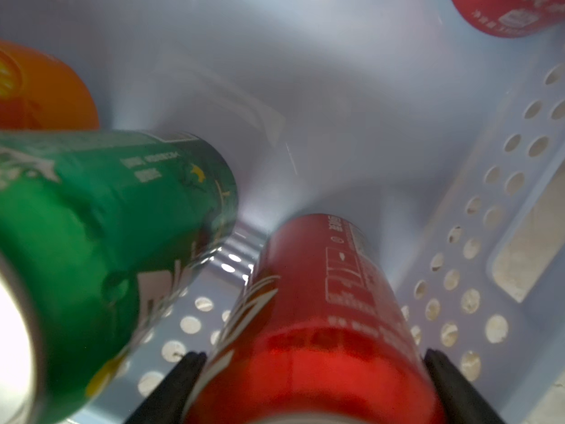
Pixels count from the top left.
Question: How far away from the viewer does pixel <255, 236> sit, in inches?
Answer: That's 6.7 inches.

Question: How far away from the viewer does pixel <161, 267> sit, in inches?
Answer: That's 3.3 inches.

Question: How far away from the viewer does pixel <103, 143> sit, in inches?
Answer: That's 3.5 inches.

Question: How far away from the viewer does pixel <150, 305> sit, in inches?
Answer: That's 3.2 inches.

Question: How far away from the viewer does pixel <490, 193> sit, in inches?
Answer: That's 4.9 inches.

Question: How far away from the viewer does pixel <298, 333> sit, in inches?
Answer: That's 2.7 inches.

